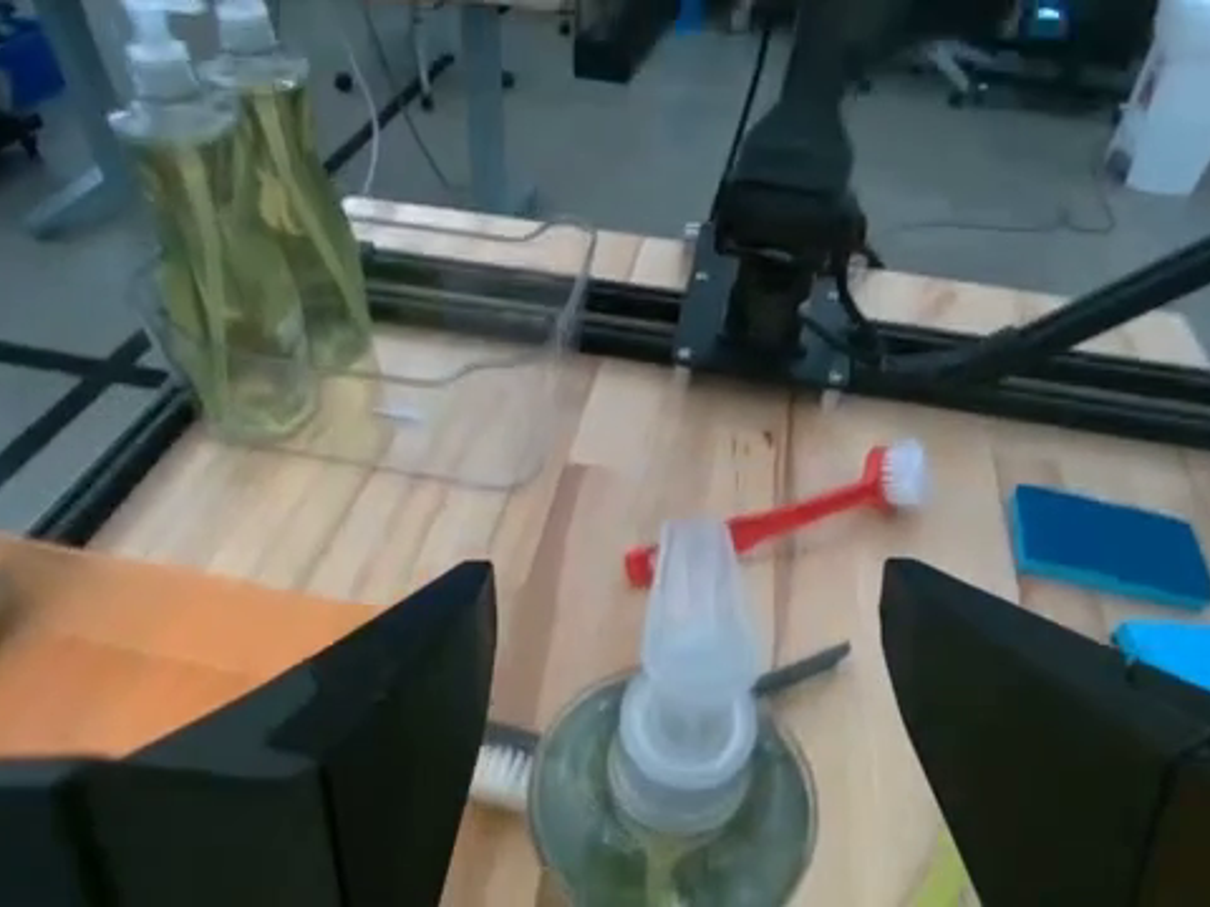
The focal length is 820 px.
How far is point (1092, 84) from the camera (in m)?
3.429
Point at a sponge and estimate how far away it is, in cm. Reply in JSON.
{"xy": [1105, 545], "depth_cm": 48.3}
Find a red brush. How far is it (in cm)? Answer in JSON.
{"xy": [893, 482], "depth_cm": 48.9}
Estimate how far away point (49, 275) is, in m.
2.126
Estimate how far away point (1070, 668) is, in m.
0.073
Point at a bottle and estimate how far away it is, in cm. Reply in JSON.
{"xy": [288, 202], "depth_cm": 48.3}
